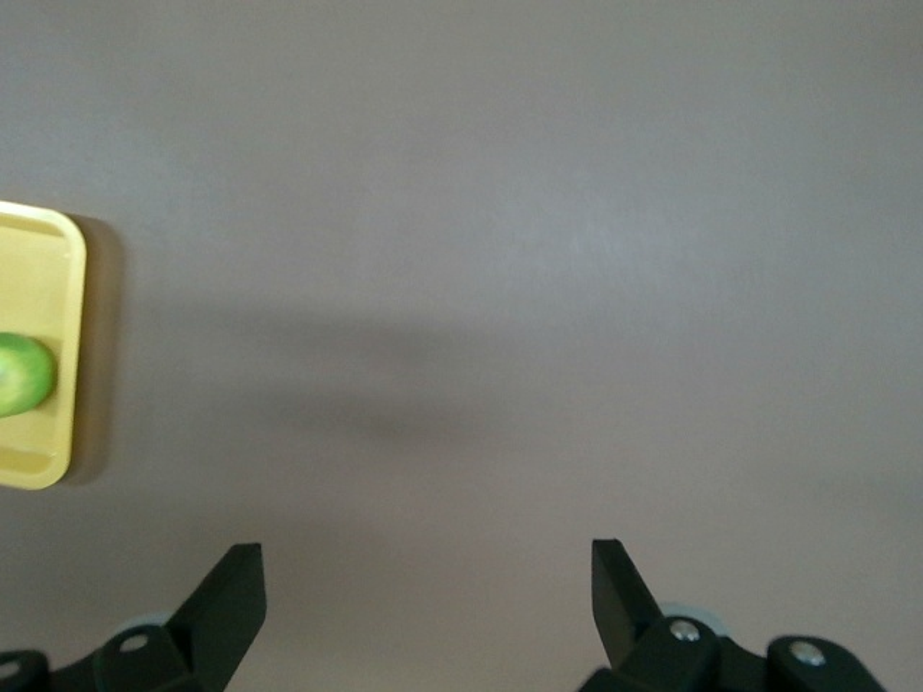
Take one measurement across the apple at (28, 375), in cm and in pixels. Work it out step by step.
Actual size ≈ 6.9 cm
Opposite edges: (28, 336), (28, 411)
Apparent size = 411 − 336 = 75 px
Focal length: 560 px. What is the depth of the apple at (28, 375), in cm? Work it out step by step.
Depth = focal length × actual size / apparent size = 560 × 6.9 / 75 = 51.5 cm
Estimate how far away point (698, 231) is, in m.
0.49
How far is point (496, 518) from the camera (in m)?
0.54
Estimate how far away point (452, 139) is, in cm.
49.4
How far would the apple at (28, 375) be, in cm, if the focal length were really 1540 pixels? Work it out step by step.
Depth = focal length × actual size / apparent size = 1540 × 6.9 / 75 = 141.7 cm
